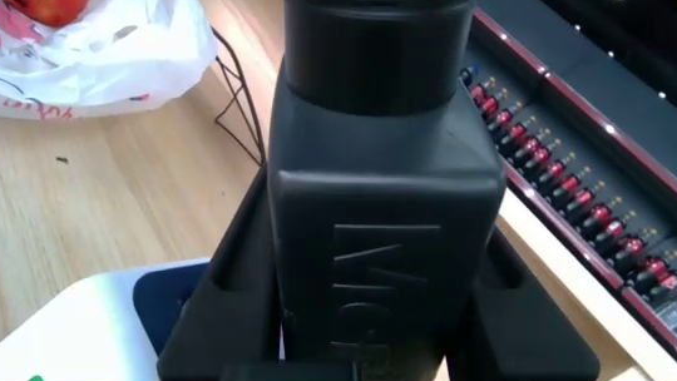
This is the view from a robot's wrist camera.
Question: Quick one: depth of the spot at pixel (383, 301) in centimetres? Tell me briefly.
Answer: Approximately 7.3 centimeters.

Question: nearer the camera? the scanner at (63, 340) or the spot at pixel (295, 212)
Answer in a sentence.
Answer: It looks like the spot at pixel (295, 212) is nearer.

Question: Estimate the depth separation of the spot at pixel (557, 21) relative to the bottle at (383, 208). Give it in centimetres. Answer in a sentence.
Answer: The spot at pixel (557, 21) is 190.2 centimeters farther back.

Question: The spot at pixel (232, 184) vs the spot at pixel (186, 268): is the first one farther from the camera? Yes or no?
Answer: yes

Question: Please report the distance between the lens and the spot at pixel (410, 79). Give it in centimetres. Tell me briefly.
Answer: Roughly 6.3 centimeters.

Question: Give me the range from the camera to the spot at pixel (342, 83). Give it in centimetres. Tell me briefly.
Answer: About 6.4 centimeters from the camera.

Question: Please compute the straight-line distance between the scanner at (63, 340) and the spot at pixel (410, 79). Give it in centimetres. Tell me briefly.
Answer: Approximately 11.9 centimeters.

